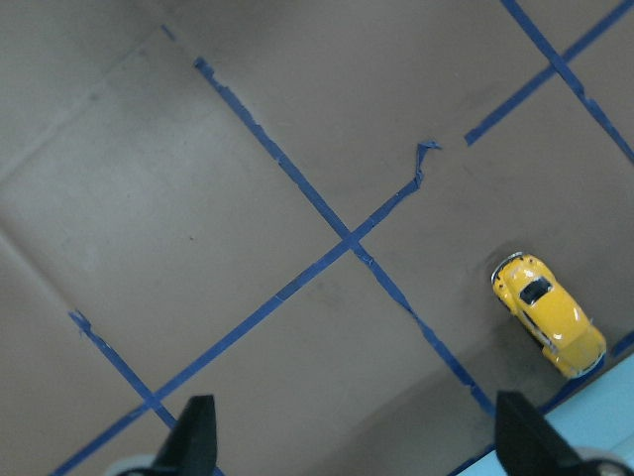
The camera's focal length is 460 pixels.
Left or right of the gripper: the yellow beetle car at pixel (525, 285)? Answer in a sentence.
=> Pretty sure it's right.
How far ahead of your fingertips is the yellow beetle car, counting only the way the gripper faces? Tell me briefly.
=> Something like 229 mm.
